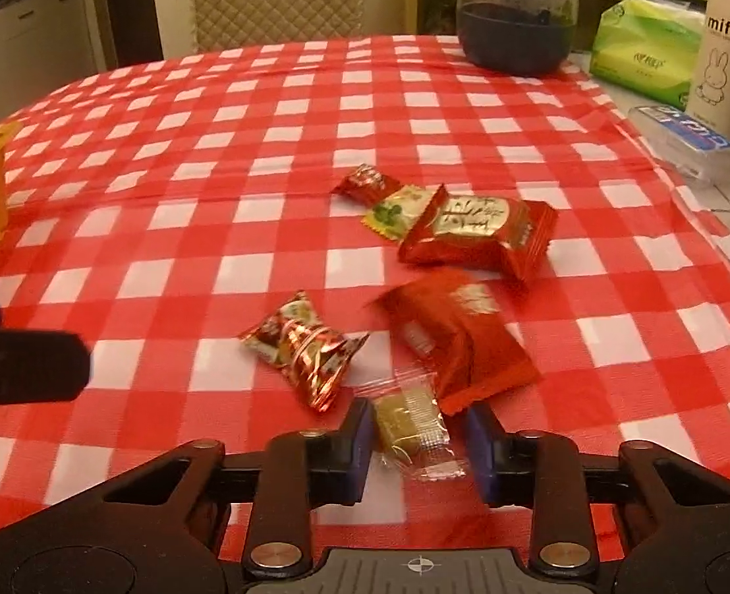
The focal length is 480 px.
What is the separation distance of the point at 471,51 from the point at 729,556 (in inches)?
20.41

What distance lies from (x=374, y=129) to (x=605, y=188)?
17.4 centimetres

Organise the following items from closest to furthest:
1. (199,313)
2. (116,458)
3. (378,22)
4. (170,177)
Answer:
1. (116,458)
2. (199,313)
3. (170,177)
4. (378,22)

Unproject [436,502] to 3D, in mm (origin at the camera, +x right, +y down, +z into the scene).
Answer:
(22, 68, 151)

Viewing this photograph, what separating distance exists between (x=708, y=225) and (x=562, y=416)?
0.18 metres

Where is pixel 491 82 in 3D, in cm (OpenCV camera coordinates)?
(11.9, -20.9, 43.5)

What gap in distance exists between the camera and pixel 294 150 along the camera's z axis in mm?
337

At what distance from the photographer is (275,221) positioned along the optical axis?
27.3 cm

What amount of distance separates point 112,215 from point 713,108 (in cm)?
47.9

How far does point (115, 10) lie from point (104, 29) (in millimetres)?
149

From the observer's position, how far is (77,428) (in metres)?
0.18

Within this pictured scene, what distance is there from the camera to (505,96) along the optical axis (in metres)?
0.41

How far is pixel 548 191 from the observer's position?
11.09 inches

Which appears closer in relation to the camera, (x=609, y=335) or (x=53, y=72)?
(x=609, y=335)

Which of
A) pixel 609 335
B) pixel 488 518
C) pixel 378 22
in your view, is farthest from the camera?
pixel 378 22

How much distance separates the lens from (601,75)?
1.518ft

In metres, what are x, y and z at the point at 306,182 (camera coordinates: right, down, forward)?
(-0.038, -0.071, 0.301)

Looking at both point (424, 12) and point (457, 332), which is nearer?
point (457, 332)

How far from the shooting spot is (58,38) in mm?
2216

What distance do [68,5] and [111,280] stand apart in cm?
315.4

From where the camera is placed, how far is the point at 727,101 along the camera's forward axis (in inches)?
12.28

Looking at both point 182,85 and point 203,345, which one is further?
point 182,85

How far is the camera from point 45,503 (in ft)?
0.50
